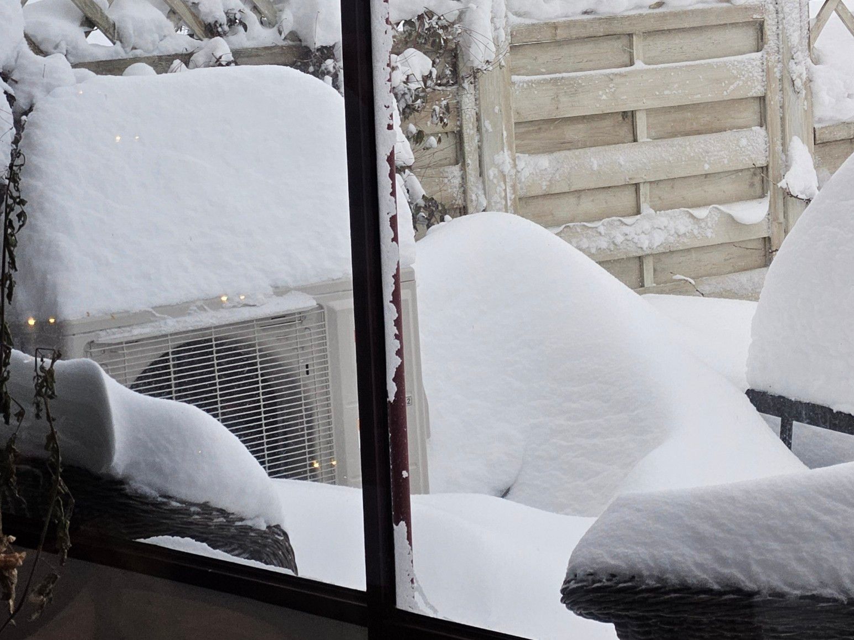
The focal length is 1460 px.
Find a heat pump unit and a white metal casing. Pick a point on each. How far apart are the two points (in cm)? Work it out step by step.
Heat pump unit: at (243, 371), depth ≈ 289.9 cm
White metal casing: at (261, 321), depth ≈ 288.9 cm
Offset across the image ≈ 10.6 cm
Depth offset = 289.9 - 288.9 = 1.0 cm
Straight-line distance = √(offset across the image² + depth offset²) = √(10.6² + 1.0²) = 10.6 cm
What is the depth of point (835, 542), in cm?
218.5
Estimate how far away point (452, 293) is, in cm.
275.0
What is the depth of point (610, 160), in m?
2.577
